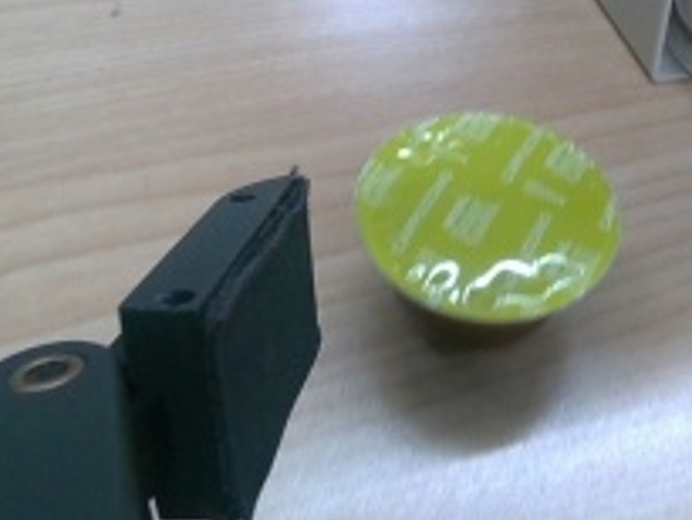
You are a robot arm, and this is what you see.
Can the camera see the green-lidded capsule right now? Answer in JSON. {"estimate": true}
